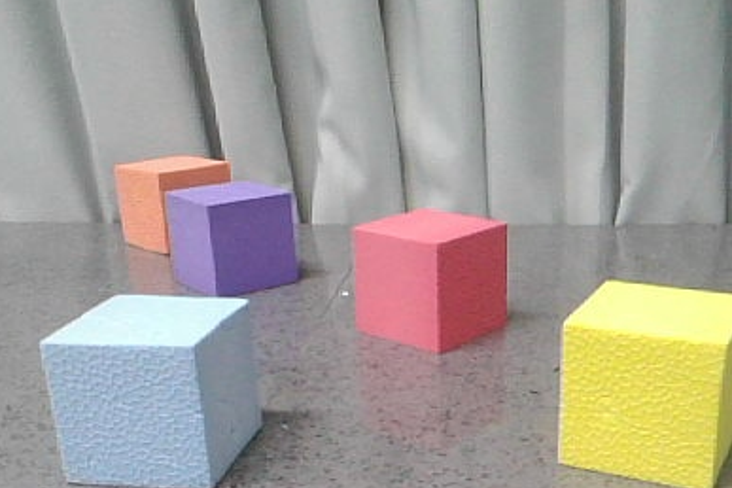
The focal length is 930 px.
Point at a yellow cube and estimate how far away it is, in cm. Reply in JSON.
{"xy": [655, 356], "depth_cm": 33.5}
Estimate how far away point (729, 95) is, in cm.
71.5
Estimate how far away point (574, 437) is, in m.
0.362
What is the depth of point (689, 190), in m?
0.739
